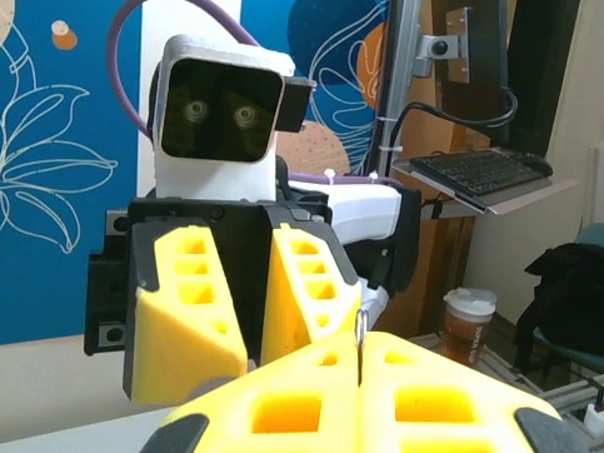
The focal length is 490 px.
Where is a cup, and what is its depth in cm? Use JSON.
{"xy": [470, 307], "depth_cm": 90.6}
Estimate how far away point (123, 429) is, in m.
0.681
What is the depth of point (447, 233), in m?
1.212
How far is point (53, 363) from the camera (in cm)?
66.5
